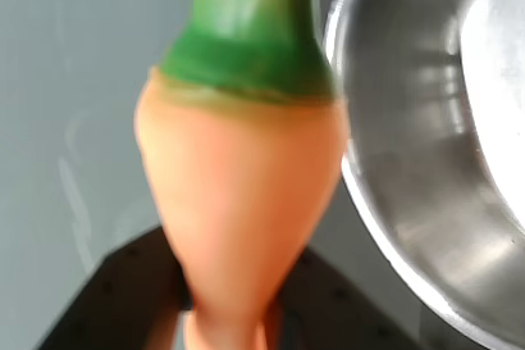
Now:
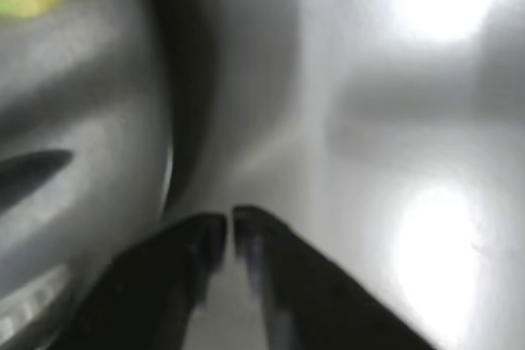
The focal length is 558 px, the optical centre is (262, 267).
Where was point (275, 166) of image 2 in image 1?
out of view
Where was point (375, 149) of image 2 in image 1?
out of view
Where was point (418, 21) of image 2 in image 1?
out of view
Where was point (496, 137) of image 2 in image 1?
out of view
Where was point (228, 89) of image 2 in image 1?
out of view
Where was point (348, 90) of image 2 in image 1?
out of view
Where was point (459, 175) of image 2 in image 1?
out of view
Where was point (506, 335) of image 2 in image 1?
out of view
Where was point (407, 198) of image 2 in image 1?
out of view
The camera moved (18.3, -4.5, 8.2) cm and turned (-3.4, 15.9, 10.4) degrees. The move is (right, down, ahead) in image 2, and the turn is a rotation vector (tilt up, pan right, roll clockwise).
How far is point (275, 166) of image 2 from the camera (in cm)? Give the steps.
In image 1: out of view, so can't triangulate
Depth ≈ 16.0 cm
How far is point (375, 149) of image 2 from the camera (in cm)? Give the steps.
In image 1: out of view, so can't triangulate
Depth ≈ 13.6 cm
